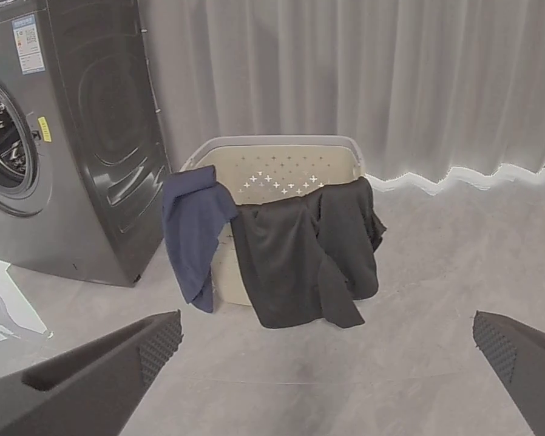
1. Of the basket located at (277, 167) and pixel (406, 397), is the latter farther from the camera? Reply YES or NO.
NO
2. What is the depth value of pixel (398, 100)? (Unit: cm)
approximately 95.4 centimetres
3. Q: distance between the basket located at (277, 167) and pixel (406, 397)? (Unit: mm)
approximately 605 millimetres
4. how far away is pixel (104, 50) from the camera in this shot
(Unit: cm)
approximately 65.0 centimetres
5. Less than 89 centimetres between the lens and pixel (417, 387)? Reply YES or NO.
YES
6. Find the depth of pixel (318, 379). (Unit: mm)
approximately 635 millimetres
